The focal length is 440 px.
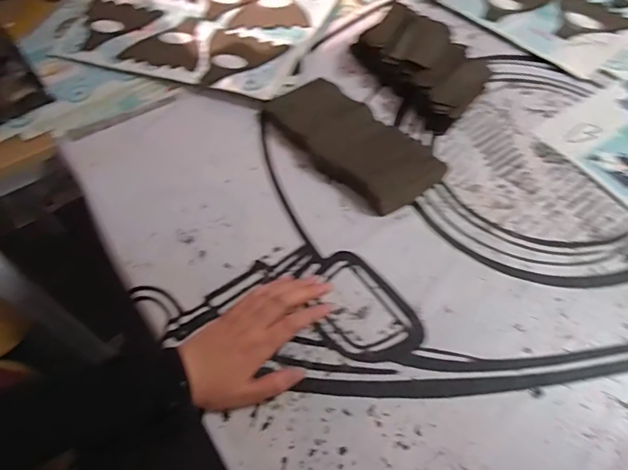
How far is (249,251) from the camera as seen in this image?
498 millimetres

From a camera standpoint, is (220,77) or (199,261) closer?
(199,261)

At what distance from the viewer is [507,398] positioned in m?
0.405

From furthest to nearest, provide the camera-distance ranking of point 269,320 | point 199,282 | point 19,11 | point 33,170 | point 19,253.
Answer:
point 19,253 > point 19,11 > point 33,170 > point 199,282 > point 269,320

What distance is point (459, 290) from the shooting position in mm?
463

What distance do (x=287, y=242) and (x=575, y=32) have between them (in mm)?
577

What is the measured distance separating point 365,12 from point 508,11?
23.1 centimetres

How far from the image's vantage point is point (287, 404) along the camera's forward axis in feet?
1.338

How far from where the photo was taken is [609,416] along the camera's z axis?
15.58 inches

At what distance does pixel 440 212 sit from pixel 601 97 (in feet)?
1.023

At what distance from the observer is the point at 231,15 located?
0.732 m

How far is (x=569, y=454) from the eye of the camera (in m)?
0.378

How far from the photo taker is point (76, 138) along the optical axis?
1.952ft

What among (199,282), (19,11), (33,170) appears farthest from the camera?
(19,11)

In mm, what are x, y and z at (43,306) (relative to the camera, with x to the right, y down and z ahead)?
(-496, 131, 813)

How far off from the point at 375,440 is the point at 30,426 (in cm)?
49.6

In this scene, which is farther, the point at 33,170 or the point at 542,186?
the point at 33,170

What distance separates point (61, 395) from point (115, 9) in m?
0.616

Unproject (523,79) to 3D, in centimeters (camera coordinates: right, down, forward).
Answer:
(30.0, -22.3, 63.8)

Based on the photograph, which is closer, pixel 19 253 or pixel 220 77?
pixel 220 77

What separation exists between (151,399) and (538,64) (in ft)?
2.528

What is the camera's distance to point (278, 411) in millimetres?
405

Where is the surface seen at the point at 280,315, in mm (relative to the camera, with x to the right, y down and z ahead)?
(-31, 74, 404)
